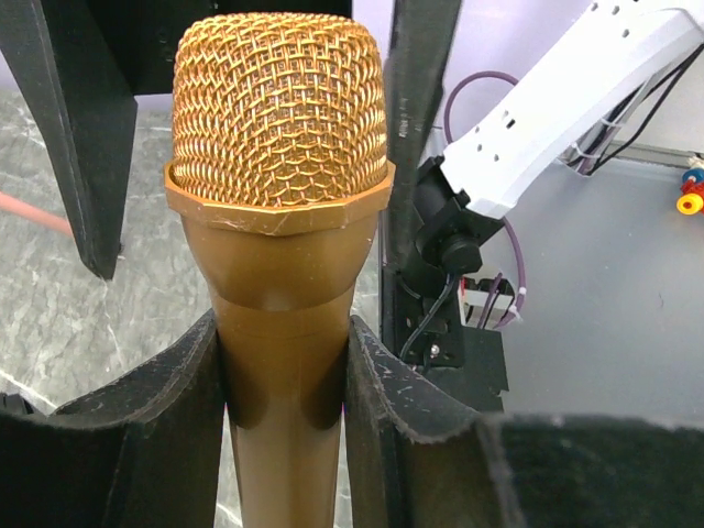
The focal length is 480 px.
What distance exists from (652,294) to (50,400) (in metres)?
0.651

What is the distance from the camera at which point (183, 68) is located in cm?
8.2

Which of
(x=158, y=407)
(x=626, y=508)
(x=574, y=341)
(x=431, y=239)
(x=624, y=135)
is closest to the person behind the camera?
(x=626, y=508)

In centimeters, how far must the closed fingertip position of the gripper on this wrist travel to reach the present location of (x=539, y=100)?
29.5

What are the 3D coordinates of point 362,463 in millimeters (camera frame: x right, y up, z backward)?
(2, -38, -91)

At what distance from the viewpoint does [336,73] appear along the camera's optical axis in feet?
0.259

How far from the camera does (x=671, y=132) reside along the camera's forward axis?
0.781 meters

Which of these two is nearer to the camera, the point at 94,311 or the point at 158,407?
the point at 158,407

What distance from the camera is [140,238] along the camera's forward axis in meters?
0.506

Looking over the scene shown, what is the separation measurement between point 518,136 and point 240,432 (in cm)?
32.3

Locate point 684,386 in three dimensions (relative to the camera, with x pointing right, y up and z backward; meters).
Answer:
(0.341, -0.126, -0.516)

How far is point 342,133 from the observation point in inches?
3.25

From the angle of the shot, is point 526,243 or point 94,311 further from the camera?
point 526,243

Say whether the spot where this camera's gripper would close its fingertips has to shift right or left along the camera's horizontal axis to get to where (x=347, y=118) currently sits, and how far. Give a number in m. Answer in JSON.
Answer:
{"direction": "right", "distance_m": 0.018}

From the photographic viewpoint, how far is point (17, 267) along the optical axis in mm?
454

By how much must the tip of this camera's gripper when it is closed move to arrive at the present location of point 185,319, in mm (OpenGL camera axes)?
(-146, -36, -308)

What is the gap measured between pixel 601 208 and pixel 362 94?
2.217 feet

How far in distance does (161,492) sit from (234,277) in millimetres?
40

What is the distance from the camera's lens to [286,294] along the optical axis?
0.095 meters

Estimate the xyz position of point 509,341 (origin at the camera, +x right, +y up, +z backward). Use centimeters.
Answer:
(16.2, -8.1, -50.8)

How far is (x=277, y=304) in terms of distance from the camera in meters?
0.096

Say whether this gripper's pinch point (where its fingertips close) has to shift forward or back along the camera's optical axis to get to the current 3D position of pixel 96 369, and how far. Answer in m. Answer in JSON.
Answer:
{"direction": "forward", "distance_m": 0.261}

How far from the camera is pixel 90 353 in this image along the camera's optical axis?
41.7 cm

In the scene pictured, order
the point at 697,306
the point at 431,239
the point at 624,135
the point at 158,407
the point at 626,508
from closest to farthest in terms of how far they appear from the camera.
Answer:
the point at 626,508 → the point at 158,407 → the point at 431,239 → the point at 697,306 → the point at 624,135

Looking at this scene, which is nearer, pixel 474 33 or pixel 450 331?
pixel 450 331

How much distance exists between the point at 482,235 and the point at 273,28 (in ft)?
1.212

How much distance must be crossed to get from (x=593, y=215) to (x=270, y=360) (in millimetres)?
655
